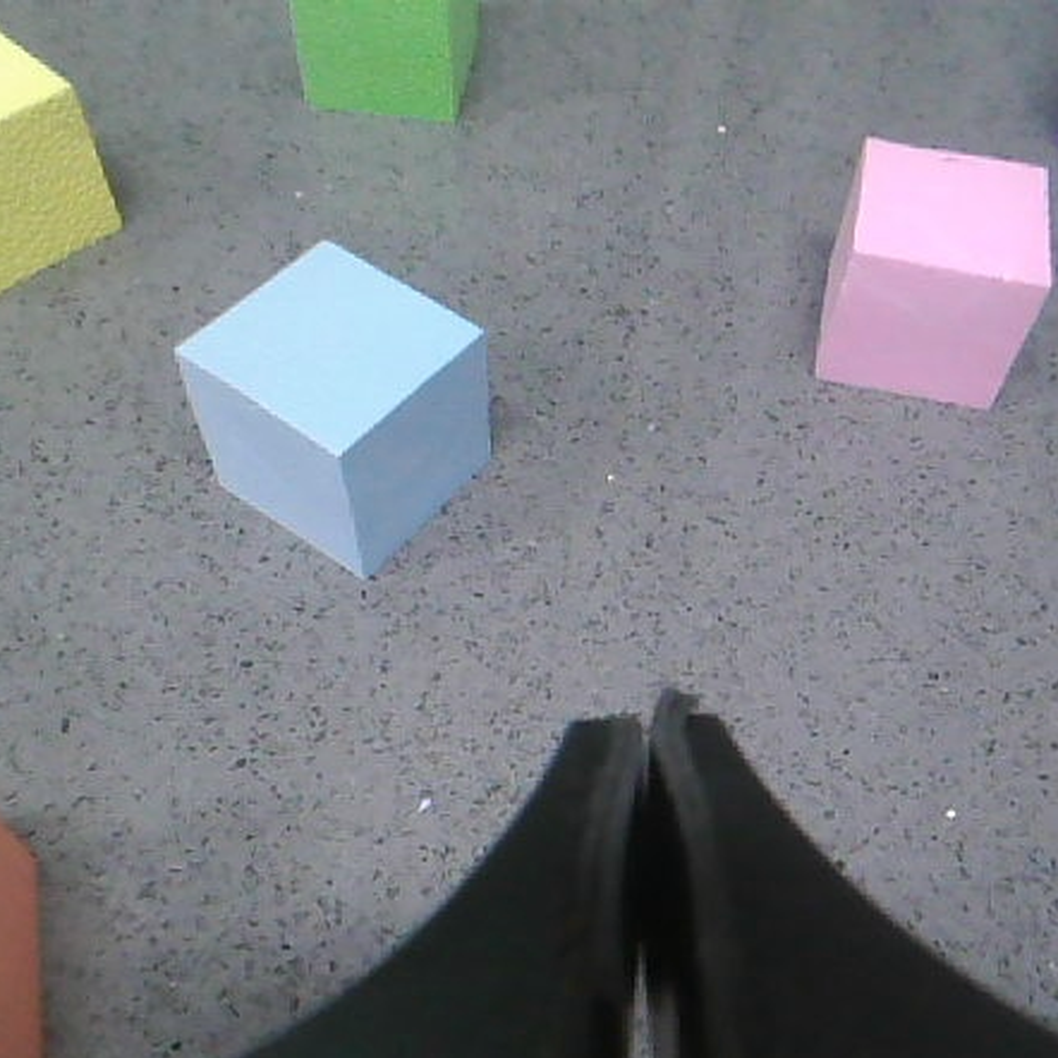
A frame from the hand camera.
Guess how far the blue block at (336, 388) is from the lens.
Close to 31.4 centimeters.

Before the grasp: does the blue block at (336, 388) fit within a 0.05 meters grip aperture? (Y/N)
N

